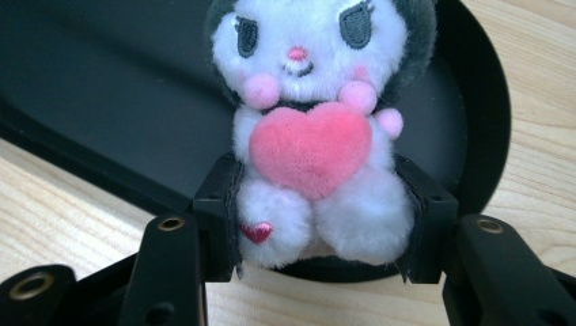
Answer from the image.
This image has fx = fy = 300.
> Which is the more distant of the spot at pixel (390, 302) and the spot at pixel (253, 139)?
the spot at pixel (390, 302)
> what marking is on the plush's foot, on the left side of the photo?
A small shiny heart
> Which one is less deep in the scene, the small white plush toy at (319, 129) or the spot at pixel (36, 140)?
the small white plush toy at (319, 129)
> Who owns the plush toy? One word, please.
Unknown
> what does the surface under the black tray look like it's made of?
Light wood
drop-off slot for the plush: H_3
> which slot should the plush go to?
Slot H_3
